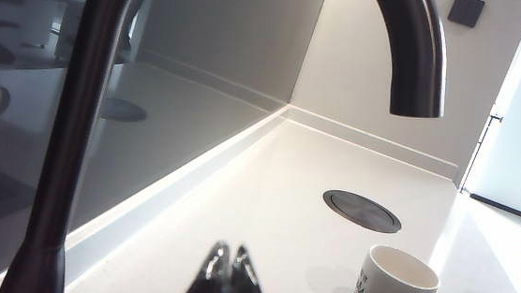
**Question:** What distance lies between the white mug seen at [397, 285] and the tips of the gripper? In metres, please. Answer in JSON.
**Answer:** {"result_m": 0.447}

